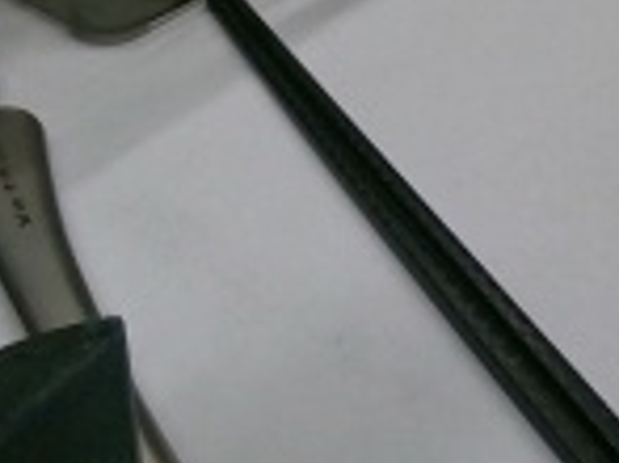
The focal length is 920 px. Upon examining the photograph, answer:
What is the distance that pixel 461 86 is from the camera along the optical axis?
231mm

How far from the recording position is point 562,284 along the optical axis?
18.4 cm

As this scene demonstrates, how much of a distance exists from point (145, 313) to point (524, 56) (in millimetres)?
122

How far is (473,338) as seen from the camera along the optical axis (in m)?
0.172

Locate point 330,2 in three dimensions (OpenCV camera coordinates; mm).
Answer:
(7, -62, 256)

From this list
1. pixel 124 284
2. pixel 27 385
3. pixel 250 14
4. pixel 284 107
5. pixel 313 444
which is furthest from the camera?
pixel 250 14

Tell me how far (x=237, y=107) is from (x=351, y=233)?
48mm

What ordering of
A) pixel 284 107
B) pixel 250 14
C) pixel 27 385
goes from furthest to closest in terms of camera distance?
pixel 250 14 > pixel 284 107 > pixel 27 385

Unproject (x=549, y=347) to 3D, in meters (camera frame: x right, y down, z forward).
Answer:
(0.046, 0.022, 0.169)

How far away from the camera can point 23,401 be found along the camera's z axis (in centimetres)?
7.3

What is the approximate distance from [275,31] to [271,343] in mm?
102

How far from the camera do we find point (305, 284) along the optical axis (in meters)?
0.185

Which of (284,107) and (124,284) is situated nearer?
(124,284)

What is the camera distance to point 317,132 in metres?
0.215

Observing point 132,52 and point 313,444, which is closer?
point 313,444

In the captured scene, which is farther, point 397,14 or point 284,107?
point 397,14

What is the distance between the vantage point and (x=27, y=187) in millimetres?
197

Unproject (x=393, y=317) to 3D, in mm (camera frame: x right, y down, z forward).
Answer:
(17, 17, 178)

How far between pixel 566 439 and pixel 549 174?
0.074 meters

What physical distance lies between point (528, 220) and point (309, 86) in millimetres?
64

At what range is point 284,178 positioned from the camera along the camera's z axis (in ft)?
0.676

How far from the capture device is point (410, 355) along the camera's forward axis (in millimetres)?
172

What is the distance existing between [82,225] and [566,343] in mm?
100
